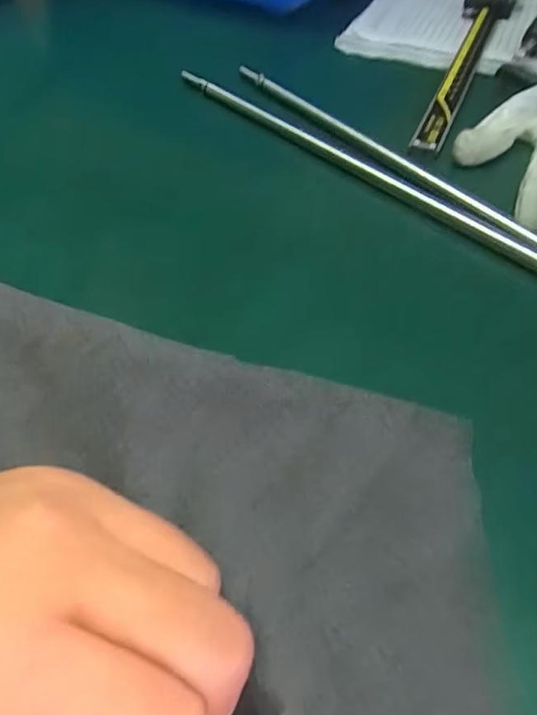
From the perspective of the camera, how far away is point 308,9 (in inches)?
17.76

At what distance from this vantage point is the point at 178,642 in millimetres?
102

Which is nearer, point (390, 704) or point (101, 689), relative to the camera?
point (101, 689)

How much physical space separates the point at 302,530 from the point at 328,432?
1.30 inches

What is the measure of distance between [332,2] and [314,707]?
1.558ft

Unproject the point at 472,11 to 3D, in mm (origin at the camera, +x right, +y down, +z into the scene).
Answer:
(151, -255, 414)

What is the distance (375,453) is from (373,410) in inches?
0.56

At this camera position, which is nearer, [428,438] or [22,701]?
[22,701]

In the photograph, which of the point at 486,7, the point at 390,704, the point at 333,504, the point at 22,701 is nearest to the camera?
the point at 22,701

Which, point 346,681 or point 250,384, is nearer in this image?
point 346,681

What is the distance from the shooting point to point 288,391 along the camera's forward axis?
18.5 cm

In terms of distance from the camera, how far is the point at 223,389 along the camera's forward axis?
0.182 meters

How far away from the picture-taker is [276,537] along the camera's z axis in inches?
6.33

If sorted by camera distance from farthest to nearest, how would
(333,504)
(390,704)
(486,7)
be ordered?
(486,7)
(333,504)
(390,704)

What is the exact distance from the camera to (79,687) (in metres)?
0.090

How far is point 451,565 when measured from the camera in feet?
0.519

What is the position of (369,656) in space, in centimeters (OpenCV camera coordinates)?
(2.6, 7.6, 14.2)

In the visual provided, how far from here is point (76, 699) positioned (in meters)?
0.089

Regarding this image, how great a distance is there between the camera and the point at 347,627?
147 millimetres

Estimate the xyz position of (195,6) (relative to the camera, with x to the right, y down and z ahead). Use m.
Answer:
(-0.061, -0.294, 0.467)

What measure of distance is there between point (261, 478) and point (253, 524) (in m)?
0.014

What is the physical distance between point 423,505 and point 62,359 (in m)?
0.128

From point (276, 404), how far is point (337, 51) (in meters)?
0.309
